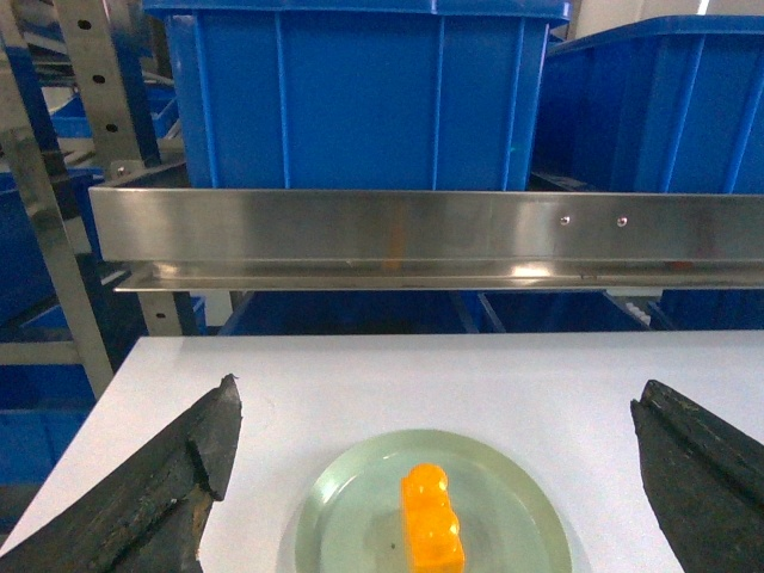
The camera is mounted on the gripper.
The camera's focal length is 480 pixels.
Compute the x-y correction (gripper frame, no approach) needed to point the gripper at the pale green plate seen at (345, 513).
left by 4.1 cm and down by 24.3 cm

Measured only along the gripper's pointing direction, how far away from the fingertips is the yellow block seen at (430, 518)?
11.2 cm

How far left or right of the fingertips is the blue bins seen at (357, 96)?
left by 3.6 cm

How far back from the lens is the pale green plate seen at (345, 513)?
34.9 cm

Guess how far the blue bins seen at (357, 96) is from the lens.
41.1 cm

